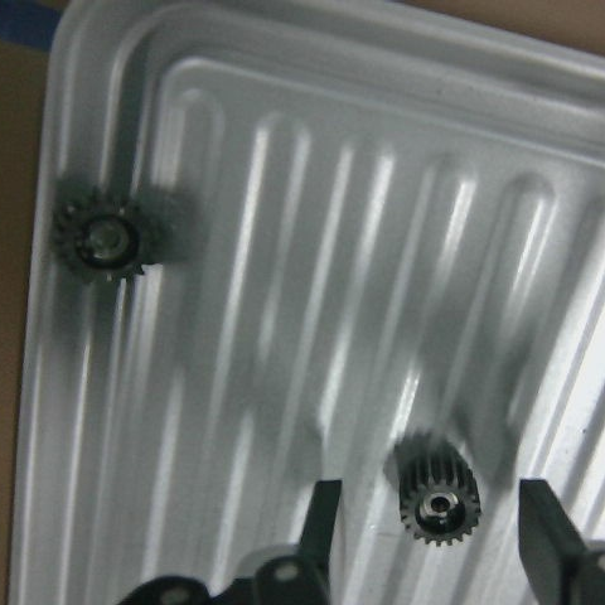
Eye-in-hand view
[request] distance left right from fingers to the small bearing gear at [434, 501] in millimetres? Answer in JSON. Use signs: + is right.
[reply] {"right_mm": 1}
